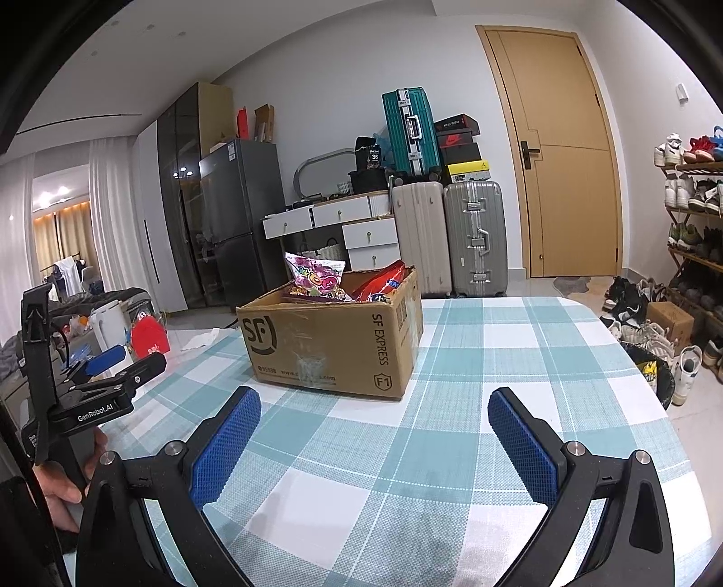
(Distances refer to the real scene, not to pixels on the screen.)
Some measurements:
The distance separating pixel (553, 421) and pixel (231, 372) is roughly 19.1 inches.
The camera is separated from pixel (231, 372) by 17.3 inches.
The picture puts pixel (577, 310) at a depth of 16.4 inches.
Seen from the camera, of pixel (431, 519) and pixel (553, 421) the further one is pixel (553, 421).
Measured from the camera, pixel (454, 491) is 7.2 inches away.
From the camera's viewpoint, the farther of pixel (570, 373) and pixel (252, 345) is pixel (252, 345).
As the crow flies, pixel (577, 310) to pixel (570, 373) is 8.3 inches.
